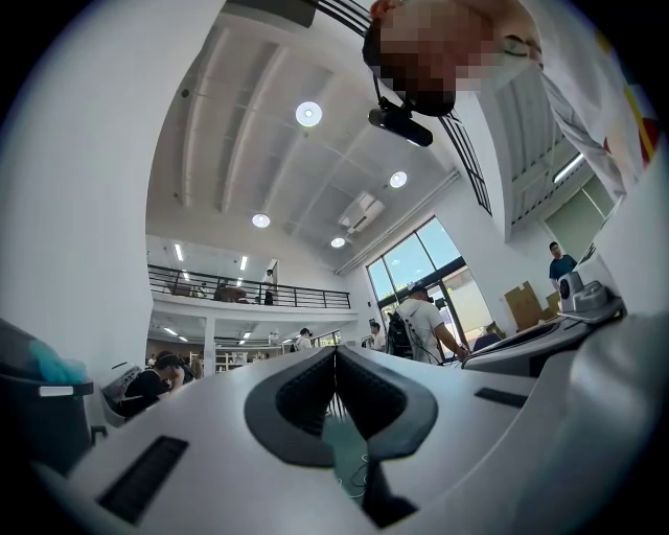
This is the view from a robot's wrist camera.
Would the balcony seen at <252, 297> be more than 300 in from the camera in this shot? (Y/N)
N
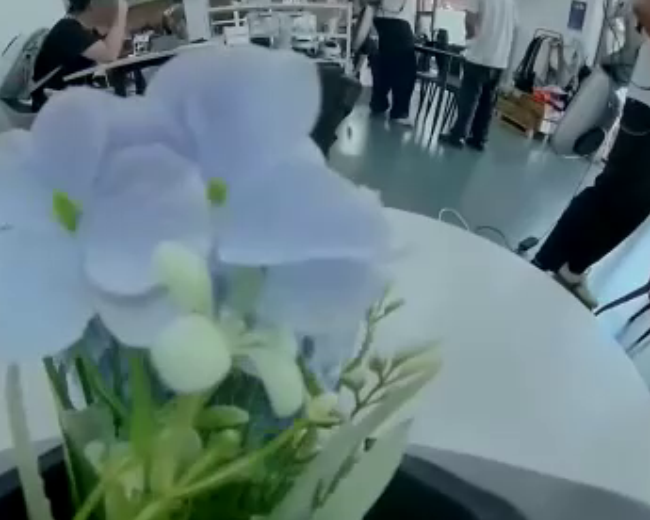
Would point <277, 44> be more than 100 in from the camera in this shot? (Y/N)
N
